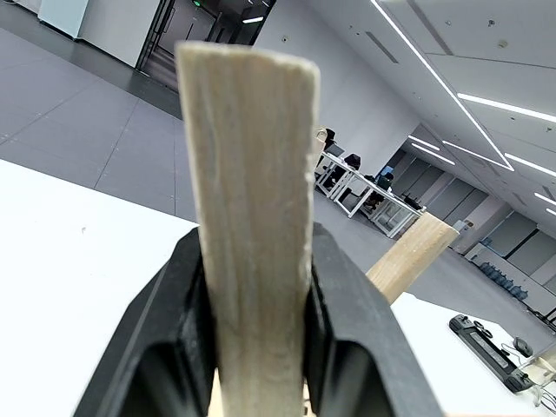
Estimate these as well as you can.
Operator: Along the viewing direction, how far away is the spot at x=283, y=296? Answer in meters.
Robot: 0.063 meters.
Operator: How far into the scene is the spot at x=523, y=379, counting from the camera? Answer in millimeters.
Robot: Maybe 599 millimeters.
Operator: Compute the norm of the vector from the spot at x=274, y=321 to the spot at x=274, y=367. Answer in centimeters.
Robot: 1.4 centimeters or so.
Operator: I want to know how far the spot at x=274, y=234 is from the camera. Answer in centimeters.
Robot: Close to 6.0 centimeters.
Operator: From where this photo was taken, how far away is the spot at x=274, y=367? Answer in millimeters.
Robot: I'd estimate 69 millimeters.
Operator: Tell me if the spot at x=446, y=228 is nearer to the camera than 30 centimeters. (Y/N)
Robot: Y
